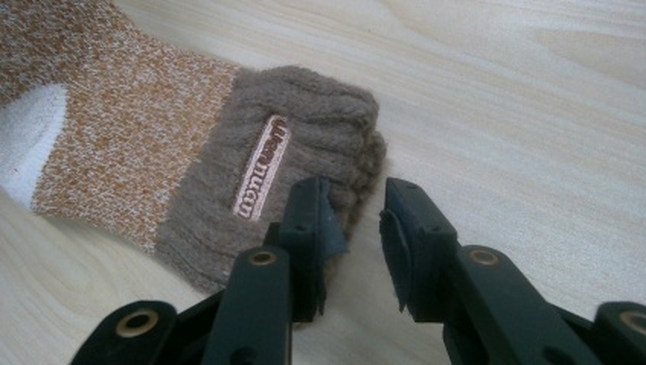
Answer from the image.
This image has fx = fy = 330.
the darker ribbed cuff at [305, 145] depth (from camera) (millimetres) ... 108
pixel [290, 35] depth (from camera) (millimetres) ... 175
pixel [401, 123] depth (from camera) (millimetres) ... 146
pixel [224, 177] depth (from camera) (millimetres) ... 120
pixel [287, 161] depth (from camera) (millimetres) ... 110
